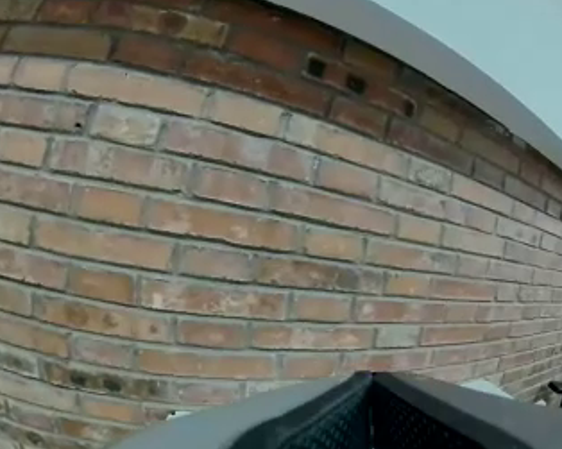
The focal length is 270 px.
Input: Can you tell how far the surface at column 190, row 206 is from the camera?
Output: approximately 42.3 cm
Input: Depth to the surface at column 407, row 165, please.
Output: approximately 47.4 cm
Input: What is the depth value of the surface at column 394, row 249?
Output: approximately 48.3 cm
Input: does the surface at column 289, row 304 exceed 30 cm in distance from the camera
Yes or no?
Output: yes
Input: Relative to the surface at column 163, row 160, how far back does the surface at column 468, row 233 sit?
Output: approximately 10.0 cm
